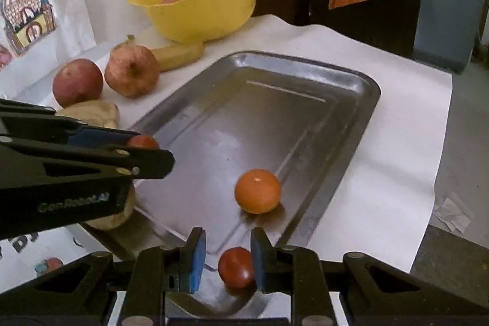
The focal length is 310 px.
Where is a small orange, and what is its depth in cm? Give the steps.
Location: (257, 192)
Edges: (234, 191), (281, 191)
Span in the image = 281 - 234 = 47 px
Physical span: about 3.3 cm
Distance from the camera = focal length * physical span / span in the image = 310 * 3.3 / 47 = 21.8 cm
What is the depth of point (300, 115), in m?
0.30
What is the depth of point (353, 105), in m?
0.30
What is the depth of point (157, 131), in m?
0.31
